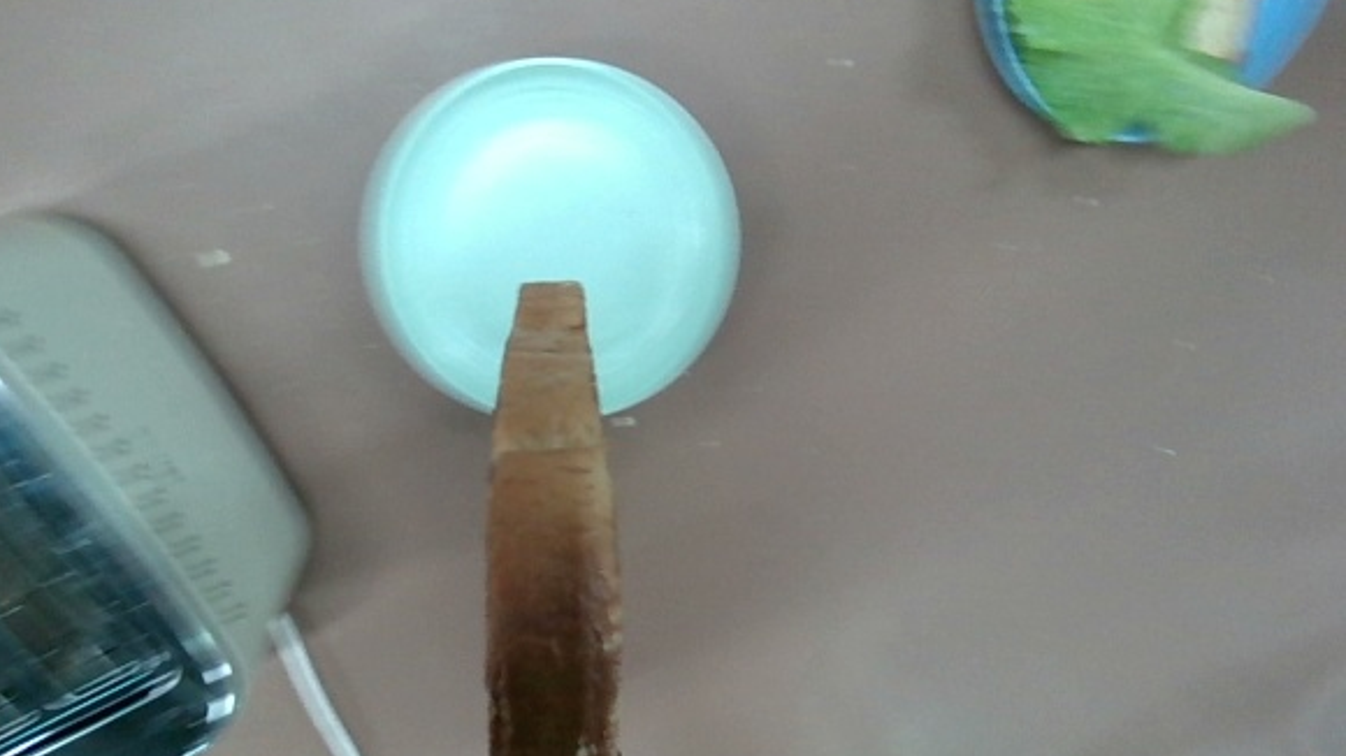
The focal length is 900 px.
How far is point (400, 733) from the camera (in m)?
0.636
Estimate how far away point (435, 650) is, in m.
0.613
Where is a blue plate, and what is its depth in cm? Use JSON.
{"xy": [548, 168], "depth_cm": 49.7}
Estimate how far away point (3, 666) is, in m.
0.384
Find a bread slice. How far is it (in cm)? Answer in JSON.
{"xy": [548, 539], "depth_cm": 11.5}
